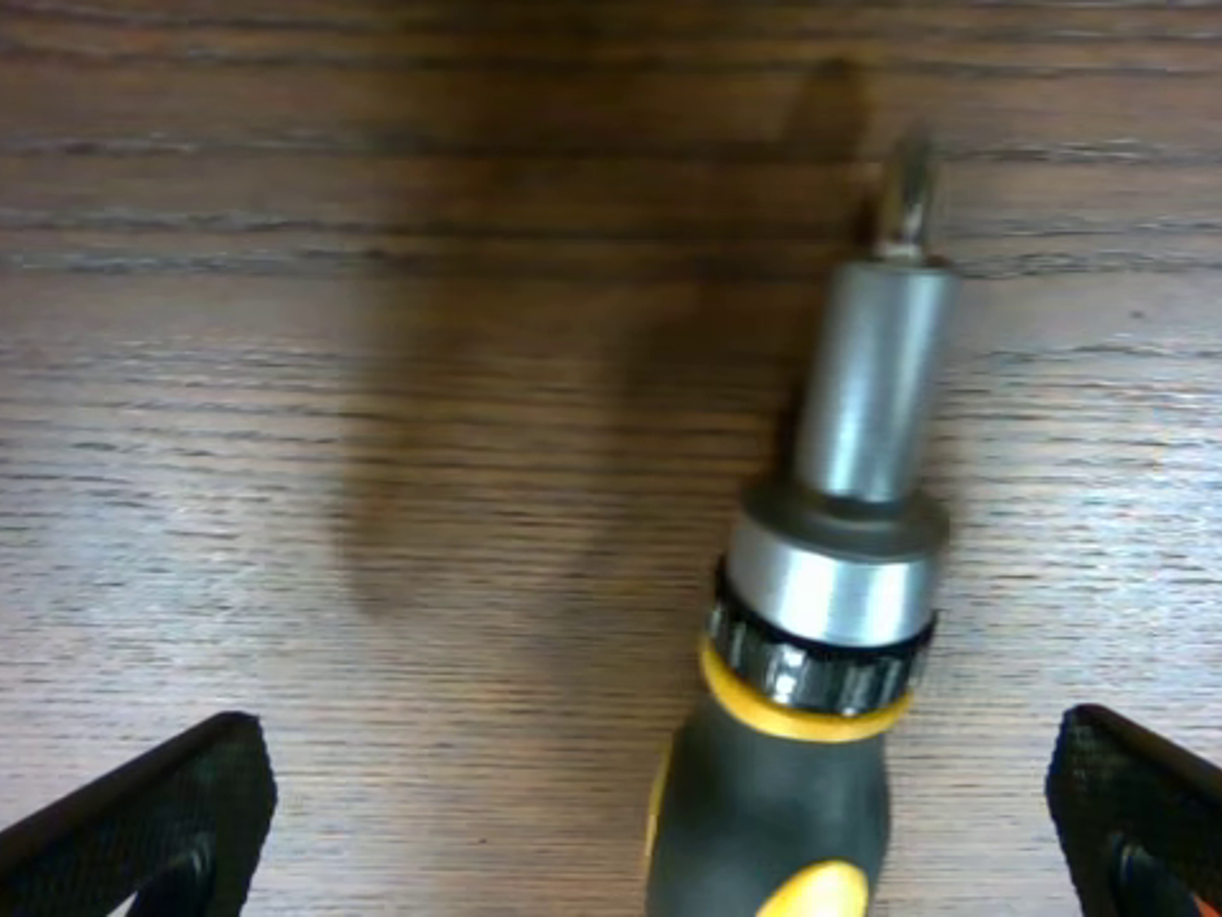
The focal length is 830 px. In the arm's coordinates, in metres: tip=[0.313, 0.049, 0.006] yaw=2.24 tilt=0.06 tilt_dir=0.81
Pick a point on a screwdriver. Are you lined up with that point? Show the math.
Screwdriver: at (770, 816)
Where the gripper would land: (659, 637)
Error right in the picture ≈ 0.013 m
Error up in the picture ≈ -0.004 m
Picture right, in the arm's axes = (cos(yaw), sin(yaw)) = (cos(2.24), sin(2.24)) = (-0.620, 0.784)
Picture up, in the arm's axes = (-sin(yaw), cos(yaw)) = (-0.784, -0.620)
Move = error right × picture right + error up × picture up = 0.013 × (-0.620, 0.784) + (-0.004) × (-0.784, -0.620) = (-0.005, 0.013) m
Target = tip + move = (0.313, 0.049) + (-0.005, 0.013) = (0.308, 0.062) m
Distance to move = √((-0.005)² + 0.013²) = 0.014 m
Lined up (within 0.02 m)? 0.014 < 0.02, so yes
